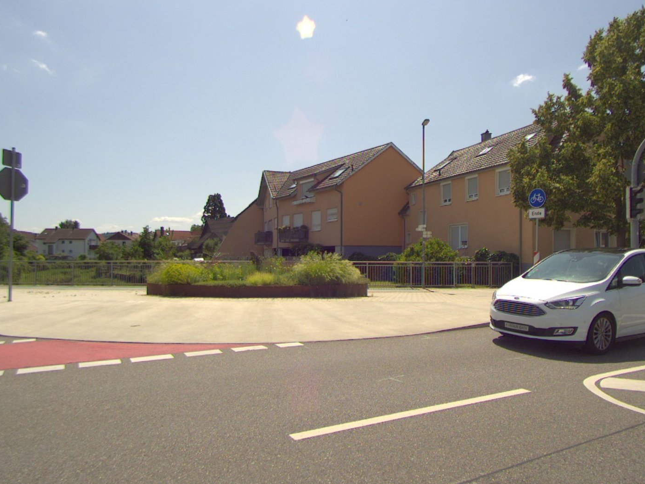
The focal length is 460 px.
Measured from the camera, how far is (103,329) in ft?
26.7

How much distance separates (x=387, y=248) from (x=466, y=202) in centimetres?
570

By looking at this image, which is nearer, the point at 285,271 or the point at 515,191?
the point at 285,271

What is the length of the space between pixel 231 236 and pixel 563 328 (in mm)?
45911

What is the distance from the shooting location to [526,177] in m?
17.9

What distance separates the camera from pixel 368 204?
3536 cm

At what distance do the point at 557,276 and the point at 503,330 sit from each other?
1322 millimetres

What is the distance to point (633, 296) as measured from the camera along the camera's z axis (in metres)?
7.40

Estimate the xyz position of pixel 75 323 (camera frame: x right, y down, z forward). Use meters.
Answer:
(-4.66, 1.47, 8.54)

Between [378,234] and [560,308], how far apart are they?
93.4ft

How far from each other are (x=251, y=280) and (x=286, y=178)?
3238 centimetres

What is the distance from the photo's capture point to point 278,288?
13.1 m

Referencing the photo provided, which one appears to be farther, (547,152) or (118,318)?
(547,152)

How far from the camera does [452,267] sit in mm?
24611

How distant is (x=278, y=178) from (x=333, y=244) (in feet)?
42.6

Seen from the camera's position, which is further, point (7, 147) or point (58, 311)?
point (7, 147)

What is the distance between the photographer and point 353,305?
11154 mm

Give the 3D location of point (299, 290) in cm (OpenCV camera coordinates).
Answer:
(-68, 137, 1326)

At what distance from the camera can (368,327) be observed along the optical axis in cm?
857

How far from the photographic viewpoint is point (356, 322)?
9125mm

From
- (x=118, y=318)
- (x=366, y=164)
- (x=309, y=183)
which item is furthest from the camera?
(x=309, y=183)

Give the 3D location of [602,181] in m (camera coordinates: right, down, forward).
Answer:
(9.79, -2.03, 16.04)

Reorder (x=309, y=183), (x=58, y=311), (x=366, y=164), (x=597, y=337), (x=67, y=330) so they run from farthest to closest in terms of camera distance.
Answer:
1. (x=309, y=183)
2. (x=366, y=164)
3. (x=58, y=311)
4. (x=67, y=330)
5. (x=597, y=337)
